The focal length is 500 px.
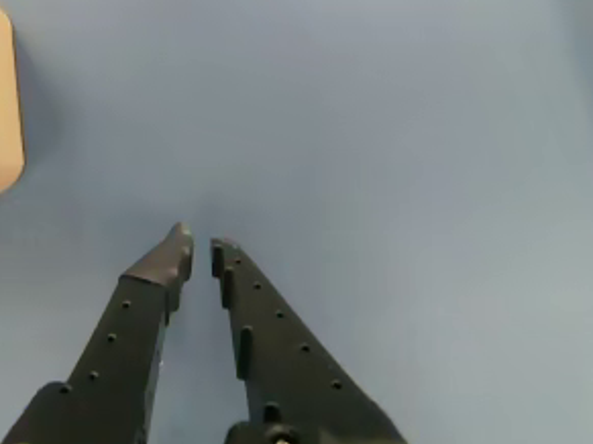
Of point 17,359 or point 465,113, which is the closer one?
point 17,359

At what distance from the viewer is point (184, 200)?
18.4 centimetres

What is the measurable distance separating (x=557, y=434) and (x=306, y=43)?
15.6 centimetres

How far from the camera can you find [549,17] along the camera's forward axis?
0.719ft

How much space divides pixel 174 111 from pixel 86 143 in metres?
0.037

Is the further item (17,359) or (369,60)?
(369,60)

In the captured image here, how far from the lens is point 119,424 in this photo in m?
0.088

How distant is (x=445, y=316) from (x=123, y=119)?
13.4 cm

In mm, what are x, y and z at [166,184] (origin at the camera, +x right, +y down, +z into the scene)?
(-49, -13, 184)

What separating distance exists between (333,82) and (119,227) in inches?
3.95

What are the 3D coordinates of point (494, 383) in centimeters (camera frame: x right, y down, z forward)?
(6.1, 5.1, 19.7)

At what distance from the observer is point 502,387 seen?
0.648 ft

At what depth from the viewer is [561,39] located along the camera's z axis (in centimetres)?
21.9

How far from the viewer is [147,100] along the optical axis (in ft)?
0.608

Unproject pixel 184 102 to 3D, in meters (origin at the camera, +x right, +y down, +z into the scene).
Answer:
(-0.043, -0.046, 0.188)

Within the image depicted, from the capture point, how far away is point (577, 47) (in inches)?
8.64

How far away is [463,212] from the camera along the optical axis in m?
0.203

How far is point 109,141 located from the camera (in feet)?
0.593

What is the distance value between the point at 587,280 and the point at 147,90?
171 mm
